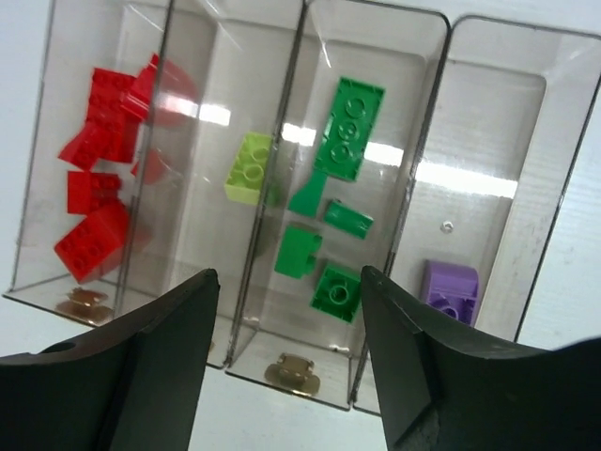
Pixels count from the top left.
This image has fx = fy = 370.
### If you spun the picture half a turn, which of the purple block @ (x=449, y=287) or the green brick @ (x=358, y=101) would sit higher in the frame?
the purple block

### If the box drawn around the purple block @ (x=449, y=287) is expanded until it covers the green brick @ (x=358, y=101) too, which vertical edge of the box stays where it was, the left or right one?
right

### If a sheet slid horizontally across the camera's lens and covered the green brick @ (x=358, y=101) before the purple block @ (x=449, y=287), which side did it come in from, right or left?
left

